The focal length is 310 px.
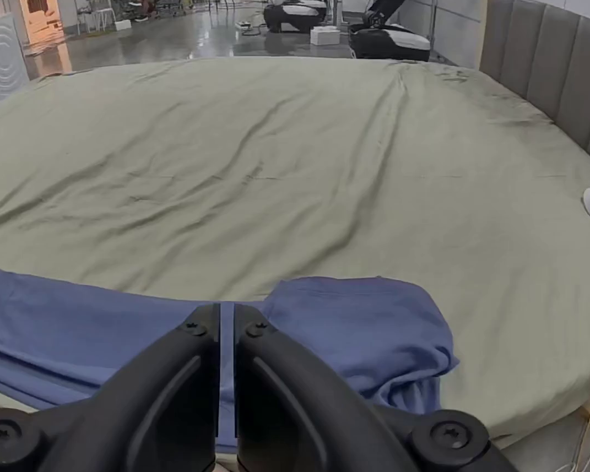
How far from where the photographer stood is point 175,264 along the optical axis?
1.107 feet

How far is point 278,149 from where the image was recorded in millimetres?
528

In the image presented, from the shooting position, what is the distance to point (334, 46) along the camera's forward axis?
3.02m

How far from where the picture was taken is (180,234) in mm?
370

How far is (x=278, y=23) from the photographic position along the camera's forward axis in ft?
11.06

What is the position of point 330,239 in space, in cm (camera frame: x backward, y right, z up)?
(-38.7, 4.3, -0.5)

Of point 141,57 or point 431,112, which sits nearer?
point 431,112

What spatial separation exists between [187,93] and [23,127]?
0.47m

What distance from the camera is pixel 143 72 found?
86.7cm

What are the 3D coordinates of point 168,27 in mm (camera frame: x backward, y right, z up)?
(-4204, -2054, 3537)

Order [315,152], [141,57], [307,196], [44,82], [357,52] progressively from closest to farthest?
[307,196]
[315,152]
[44,82]
[357,52]
[141,57]

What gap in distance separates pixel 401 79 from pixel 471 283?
766 millimetres

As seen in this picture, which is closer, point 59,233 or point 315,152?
point 59,233

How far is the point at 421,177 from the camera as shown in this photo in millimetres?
497

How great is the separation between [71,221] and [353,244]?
1.249ft

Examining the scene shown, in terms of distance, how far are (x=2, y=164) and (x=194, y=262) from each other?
0.53 m

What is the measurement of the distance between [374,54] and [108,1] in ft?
19.56

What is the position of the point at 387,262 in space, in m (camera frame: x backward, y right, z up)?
(-0.368, 0.110, -0.034)

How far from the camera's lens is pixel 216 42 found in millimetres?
3263

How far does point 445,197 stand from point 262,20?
449.3 centimetres

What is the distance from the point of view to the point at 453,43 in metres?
2.57

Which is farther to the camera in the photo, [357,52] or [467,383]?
[357,52]

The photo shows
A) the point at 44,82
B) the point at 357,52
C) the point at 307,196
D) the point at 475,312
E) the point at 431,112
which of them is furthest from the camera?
the point at 357,52
